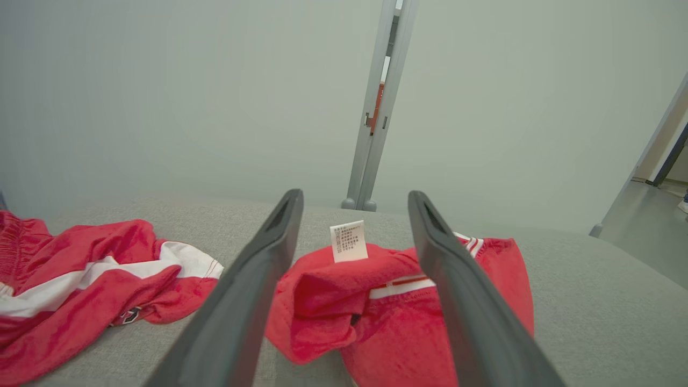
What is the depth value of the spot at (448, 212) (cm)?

I'd estimate 86.8 cm.

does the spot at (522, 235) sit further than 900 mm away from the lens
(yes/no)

No.

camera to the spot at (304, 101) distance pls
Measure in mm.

Approximately 667 mm.

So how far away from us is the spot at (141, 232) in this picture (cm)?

Looks like 29.5 cm.

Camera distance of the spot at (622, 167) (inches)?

It's about 35.2 in away.

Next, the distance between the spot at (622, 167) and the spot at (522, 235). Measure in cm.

It comes to 77.9 cm.

